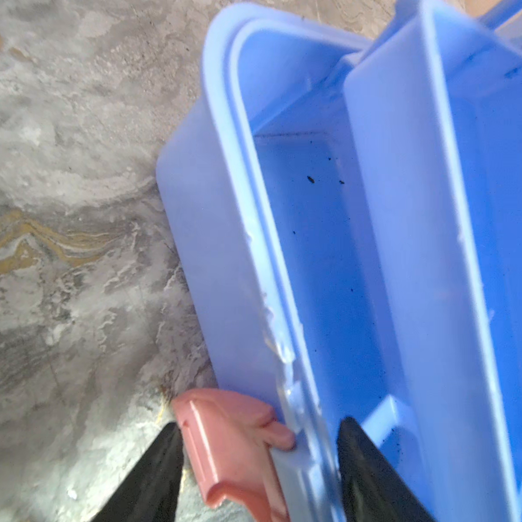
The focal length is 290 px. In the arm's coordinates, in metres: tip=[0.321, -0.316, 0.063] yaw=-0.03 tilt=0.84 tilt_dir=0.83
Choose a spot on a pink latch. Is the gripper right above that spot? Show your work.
Pink latch: pixel (223, 434)
Going straight down, the gripper lands at: (256, 438)
Offset right in the image ≈ 0.006 m, after correcting for the viewing angle (in raw pixels, the point is left of the landing spot)
Offset up in the image ≈ -0.009 m
Image right, in the arm's axes = (cos(yaw), sin(yaw)) = (cos(-0.03), sin(-0.03)) = (1.000, -0.030)
Image up, in the arm's axes = (-sin(yaw), cos(yaw)) = (0.030, 1.000)
Move = offset right · image right + offset up · image up = 0.006 · (1.000, -0.030) + (-0.009) · (0.030, 1.000) = (0.006, -0.009) m
Goal = tip + move = (0.321, -0.316) + (0.006, -0.009) = (0.327, -0.325) m
Distance to move = √(0.006² + (-0.009)²) = 0.011 m
Lined up (within 0.02 m)? 0.011 < 0.02, so yes
